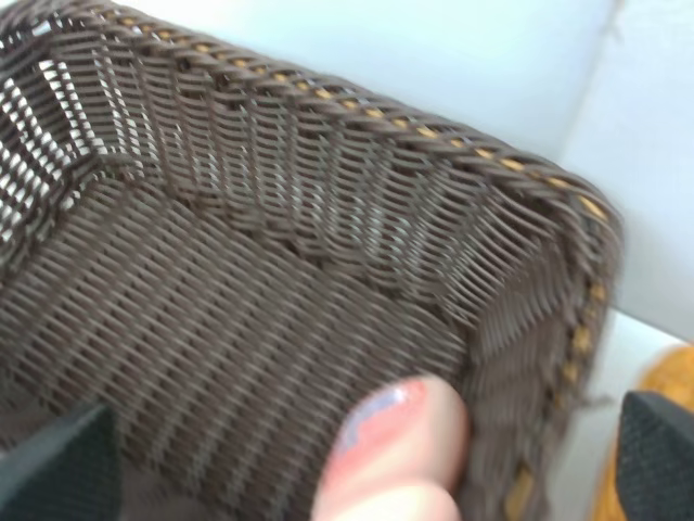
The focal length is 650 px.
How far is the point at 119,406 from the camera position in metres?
0.375

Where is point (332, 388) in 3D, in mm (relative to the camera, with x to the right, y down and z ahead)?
(-9, 72, 378)

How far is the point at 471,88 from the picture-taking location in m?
0.380

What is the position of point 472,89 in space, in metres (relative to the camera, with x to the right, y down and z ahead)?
(0.072, -0.101, 0.380)

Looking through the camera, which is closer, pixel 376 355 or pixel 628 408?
pixel 628 408

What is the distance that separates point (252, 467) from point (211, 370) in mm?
61

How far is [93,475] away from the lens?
109 mm

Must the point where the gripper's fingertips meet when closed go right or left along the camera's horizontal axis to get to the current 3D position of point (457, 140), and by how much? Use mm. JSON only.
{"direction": "right", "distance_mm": 47}

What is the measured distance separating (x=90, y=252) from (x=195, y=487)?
16.8 cm

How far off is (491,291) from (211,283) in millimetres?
173

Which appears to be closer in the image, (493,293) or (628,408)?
(628,408)

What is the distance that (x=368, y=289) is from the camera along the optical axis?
1.342 ft

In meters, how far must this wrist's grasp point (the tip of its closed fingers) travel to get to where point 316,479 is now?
0.249

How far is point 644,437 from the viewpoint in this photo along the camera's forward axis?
4.24 inches

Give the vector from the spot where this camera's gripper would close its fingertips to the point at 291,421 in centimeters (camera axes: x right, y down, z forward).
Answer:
(-3.7, 5.8, 24.9)

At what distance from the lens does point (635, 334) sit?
1.225 ft

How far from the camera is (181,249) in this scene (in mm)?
424

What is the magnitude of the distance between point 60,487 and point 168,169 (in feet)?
1.164

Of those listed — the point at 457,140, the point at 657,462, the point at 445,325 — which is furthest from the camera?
the point at 445,325

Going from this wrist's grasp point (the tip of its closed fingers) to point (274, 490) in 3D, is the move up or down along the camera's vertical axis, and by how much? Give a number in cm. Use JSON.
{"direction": "down", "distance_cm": 9.0}

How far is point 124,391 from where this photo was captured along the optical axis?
0.379m

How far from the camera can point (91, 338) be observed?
1.297ft

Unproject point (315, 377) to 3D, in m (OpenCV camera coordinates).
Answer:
(-0.019, 0.066, 0.382)

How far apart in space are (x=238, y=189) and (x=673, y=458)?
34.6 cm

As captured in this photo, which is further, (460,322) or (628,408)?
(460,322)

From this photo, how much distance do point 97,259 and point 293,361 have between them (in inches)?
5.74

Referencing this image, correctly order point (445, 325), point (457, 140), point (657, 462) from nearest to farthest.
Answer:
point (657, 462) → point (457, 140) → point (445, 325)
